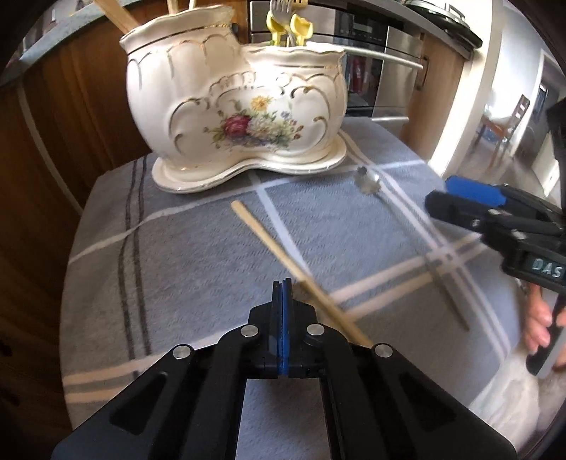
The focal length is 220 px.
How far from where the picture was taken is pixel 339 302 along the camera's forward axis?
12.8 centimetres

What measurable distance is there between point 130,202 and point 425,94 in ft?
3.15

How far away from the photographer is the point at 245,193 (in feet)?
0.61

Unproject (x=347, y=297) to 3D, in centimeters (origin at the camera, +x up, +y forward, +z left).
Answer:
(-4.0, 12.9, -4.1)

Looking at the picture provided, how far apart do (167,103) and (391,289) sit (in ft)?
0.62

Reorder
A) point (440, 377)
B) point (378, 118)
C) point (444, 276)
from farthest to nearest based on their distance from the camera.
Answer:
point (378, 118) → point (444, 276) → point (440, 377)

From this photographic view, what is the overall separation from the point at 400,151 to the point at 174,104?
25.8 centimetres

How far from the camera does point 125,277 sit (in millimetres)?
131

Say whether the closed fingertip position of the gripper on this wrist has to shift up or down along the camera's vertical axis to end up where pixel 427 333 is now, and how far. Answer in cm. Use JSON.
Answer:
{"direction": "down", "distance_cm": 3.1}

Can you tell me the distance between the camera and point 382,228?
0.16m

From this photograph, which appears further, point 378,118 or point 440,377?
point 378,118

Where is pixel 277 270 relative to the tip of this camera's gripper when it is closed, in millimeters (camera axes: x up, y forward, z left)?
(11, 11, 4)

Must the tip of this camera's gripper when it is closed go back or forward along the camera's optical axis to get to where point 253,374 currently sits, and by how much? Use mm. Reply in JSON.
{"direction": "back", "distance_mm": 64}

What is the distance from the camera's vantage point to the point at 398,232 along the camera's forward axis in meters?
0.16

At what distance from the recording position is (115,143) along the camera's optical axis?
0.31 meters

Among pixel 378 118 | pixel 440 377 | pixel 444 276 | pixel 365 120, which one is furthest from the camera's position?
pixel 378 118

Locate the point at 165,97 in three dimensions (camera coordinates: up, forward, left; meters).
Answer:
(0.082, 0.099, 0.071)

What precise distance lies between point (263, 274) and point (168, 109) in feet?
0.40

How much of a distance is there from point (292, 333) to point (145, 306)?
10.5cm

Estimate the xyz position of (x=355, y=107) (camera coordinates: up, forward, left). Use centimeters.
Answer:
(37.1, 53.6, -21.2)

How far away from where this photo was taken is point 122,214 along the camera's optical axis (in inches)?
6.65

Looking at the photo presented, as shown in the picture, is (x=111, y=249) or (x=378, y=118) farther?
(x=378, y=118)

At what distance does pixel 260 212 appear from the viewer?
17.1 cm

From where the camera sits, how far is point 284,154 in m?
0.17

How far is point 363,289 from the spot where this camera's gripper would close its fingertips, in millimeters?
53

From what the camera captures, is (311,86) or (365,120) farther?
(365,120)

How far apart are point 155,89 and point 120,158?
369mm
